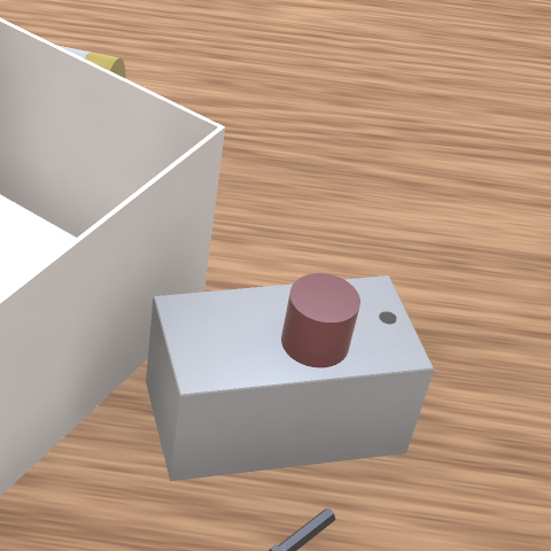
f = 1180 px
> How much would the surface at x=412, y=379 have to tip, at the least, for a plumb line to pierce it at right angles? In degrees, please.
90
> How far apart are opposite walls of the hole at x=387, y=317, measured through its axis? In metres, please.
0.007
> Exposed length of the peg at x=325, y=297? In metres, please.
0.025
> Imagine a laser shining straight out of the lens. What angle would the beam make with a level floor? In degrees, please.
42
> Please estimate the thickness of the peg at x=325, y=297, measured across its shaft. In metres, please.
0.027
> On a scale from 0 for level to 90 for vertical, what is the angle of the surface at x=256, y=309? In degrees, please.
0
